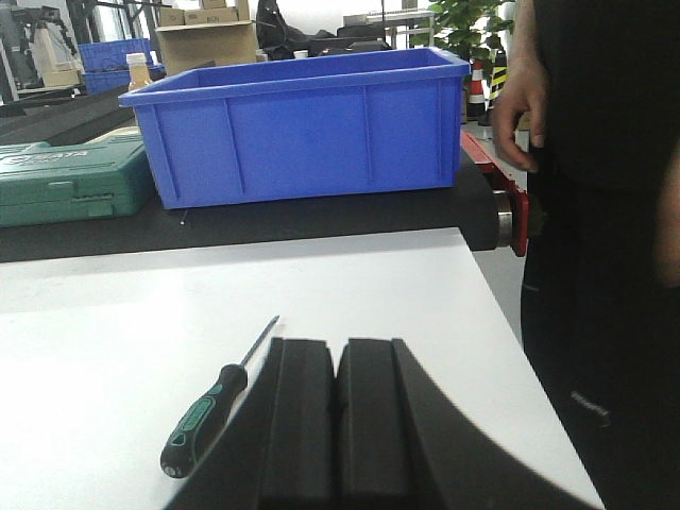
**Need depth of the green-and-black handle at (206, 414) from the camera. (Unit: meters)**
0.390m

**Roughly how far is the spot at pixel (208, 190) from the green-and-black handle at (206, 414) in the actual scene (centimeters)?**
44.5cm

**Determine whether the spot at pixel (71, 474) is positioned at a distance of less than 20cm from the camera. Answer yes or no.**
no

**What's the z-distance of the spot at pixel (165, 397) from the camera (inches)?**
18.0in

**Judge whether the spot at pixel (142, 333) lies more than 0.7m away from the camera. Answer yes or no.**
no

